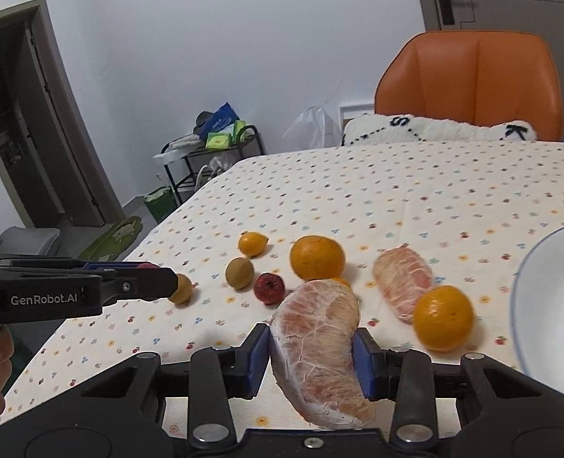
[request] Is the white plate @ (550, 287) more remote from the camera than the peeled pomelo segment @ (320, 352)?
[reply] Yes
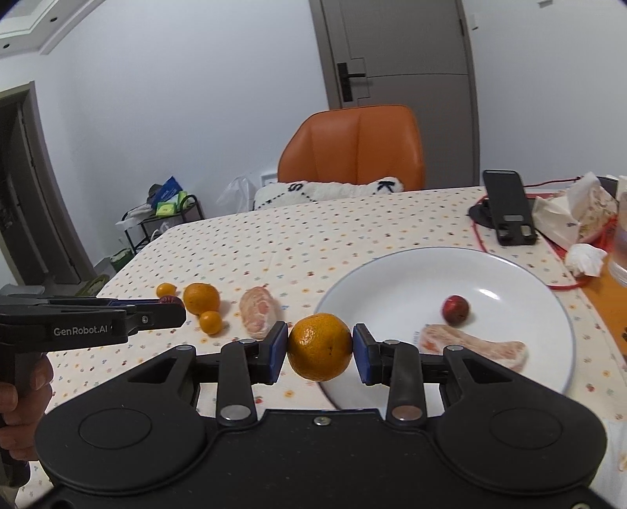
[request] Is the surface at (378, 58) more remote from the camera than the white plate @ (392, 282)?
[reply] Yes
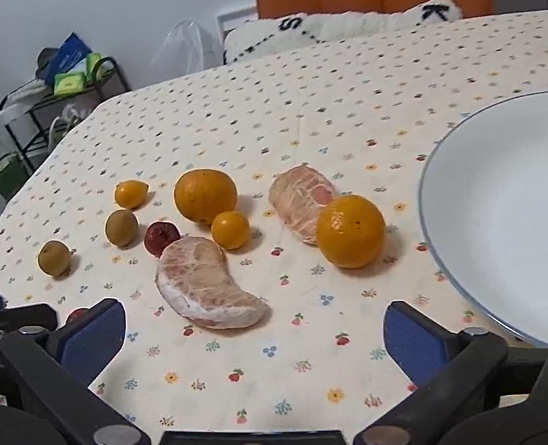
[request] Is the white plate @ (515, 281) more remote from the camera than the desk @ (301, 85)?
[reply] No
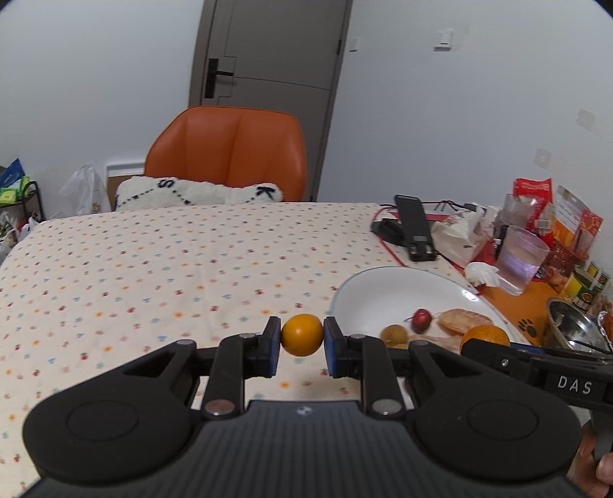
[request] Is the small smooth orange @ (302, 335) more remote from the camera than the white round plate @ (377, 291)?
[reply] No
